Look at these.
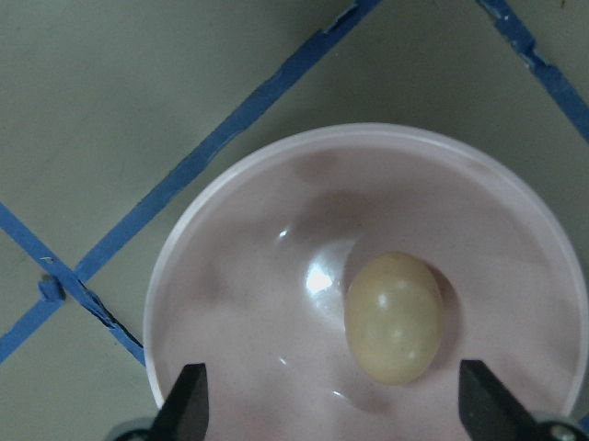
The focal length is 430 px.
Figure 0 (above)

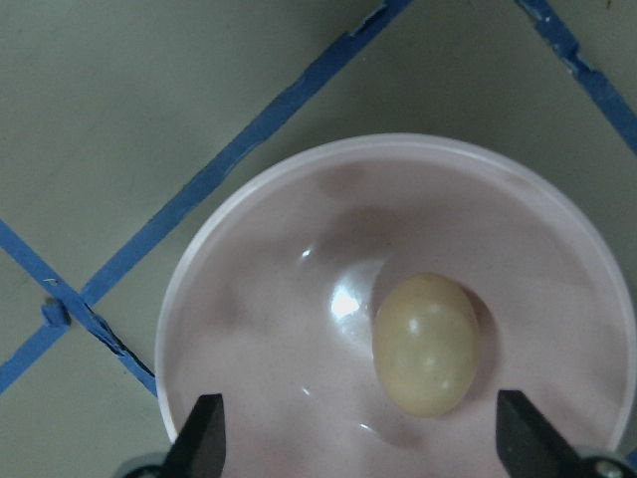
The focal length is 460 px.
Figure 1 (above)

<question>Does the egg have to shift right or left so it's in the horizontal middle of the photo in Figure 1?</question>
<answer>left</answer>
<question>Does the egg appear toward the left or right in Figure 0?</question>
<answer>right</answer>
